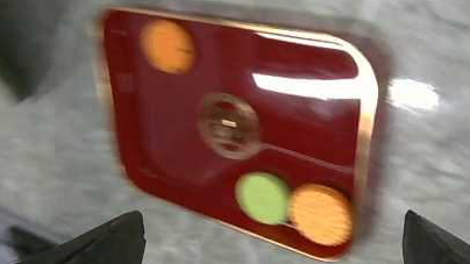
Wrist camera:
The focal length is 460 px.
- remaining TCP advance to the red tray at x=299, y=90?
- 16.0 centimetres
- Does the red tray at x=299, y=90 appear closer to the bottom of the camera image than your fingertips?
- no
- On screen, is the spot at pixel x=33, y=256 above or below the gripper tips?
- below
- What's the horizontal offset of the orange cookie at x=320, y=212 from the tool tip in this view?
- right 2.9 centimetres
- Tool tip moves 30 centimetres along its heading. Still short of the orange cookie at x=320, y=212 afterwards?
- no
